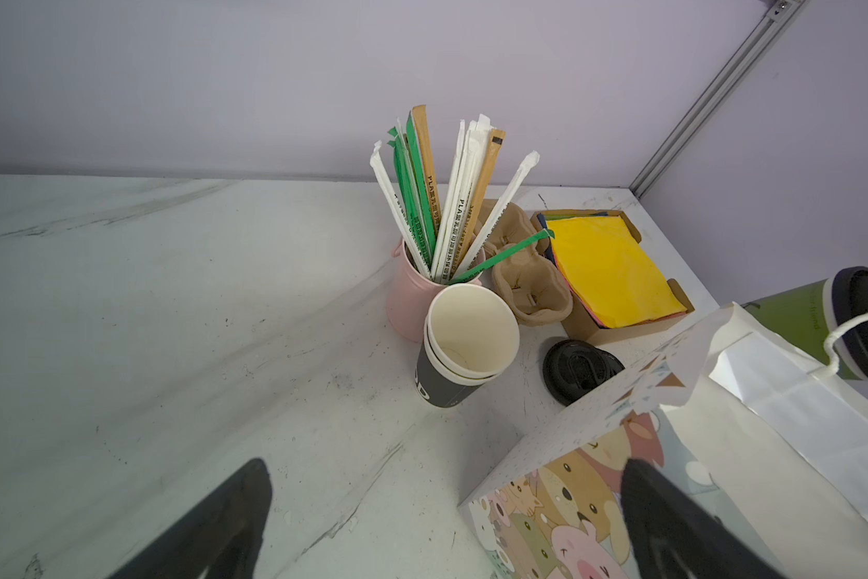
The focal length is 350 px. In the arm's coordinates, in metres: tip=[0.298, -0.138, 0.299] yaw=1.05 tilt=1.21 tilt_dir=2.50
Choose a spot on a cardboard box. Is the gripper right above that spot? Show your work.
Cardboard box: at (579, 323)
Going straight down, the gripper lands at: (360, 567)
Gap right in the image: about 0.256 m
Gap up in the image: about 0.254 m
Image right, in the arm's axes = (cos(yaw), sin(yaw)) = (cos(1.05), sin(1.05)) = (0.498, 0.867)
Image up, in the arm's axes = (-sin(yaw), cos(yaw)) = (-0.867, 0.498)
Move = gap right * image right + gap up * image up = 0.256 * (0.498, 0.867) + 0.254 * (-0.867, 0.498) = (-0.093, 0.348) m
Goal = tip + move = (0.298, -0.138) + (-0.093, 0.348) = (0.205, 0.210) m
Distance to move = sqrt((-0.093)^2 + 0.348^2) = 0.360 m
Lined up (within 0.02 m)? 0.360 >= 0.02, so no
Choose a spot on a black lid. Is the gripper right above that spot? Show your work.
Black lid: at (579, 366)
Going straight down, the gripper lands at: (360, 567)
Gap right in the image: about 0.243 m
Gap up in the image: about 0.193 m
Image right, in the arm's axes = (cos(yaw), sin(yaw)) = (cos(1.05), sin(1.05)) = (0.498, 0.867)
Image up, in the arm's axes = (-sin(yaw), cos(yaw)) = (-0.867, 0.498)
Move = gap right * image right + gap up * image up = 0.243 * (0.498, 0.867) + 0.193 * (-0.867, 0.498) = (-0.046, 0.307) m
Goal = tip + move = (0.298, -0.138) + (-0.046, 0.307) = (0.252, 0.169) m
Distance to move = sqrt((-0.046)^2 + 0.307^2) = 0.310 m
Lined up (within 0.02 m)? 0.310 >= 0.02, so no
